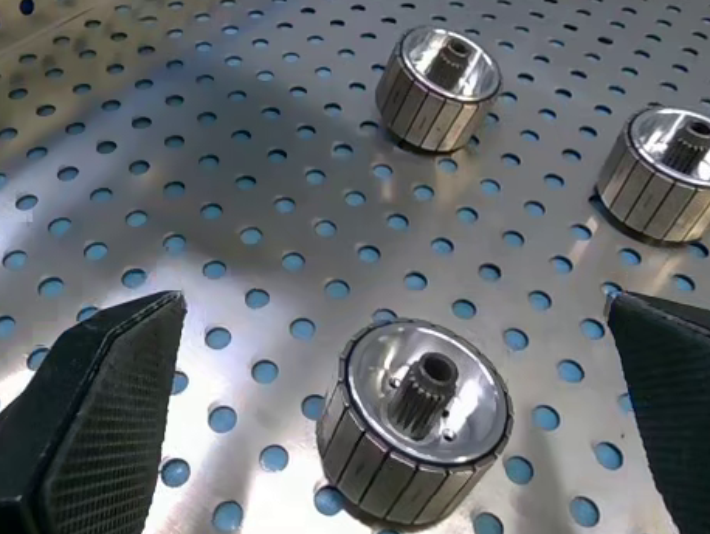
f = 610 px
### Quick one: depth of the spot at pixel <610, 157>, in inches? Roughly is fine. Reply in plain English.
The camera sees the spot at pixel <610, 157> at a depth of 7 inches.

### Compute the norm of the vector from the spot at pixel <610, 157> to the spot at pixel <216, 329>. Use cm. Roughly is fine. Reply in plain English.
A straight line from the spot at pixel <610, 157> to the spot at pixel <216, 329> would be 13 centimeters long.

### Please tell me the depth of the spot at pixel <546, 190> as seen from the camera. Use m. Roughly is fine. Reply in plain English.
The spot at pixel <546, 190> has a depth from the camera of 0.20 meters.

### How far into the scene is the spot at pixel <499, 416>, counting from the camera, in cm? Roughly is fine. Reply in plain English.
The spot at pixel <499, 416> is at a depth of 12 centimeters.

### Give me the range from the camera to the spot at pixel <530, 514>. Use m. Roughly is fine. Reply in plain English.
The spot at pixel <530, 514> appears at a camera distance of 0.13 meters.

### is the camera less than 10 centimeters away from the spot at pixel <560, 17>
no

